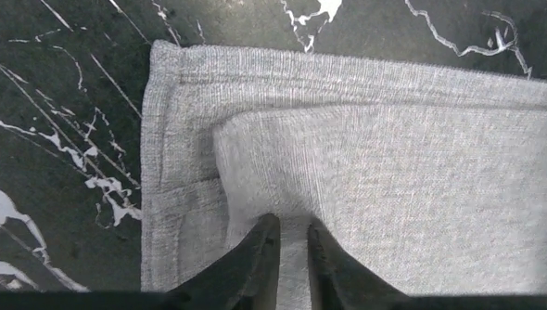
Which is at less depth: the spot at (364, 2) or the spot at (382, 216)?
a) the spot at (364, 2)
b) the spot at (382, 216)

a

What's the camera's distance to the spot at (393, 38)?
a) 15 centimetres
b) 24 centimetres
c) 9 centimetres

a

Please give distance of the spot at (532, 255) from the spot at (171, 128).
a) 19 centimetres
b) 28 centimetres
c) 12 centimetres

a

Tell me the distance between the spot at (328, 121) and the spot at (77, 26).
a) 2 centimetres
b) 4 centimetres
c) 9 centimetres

c

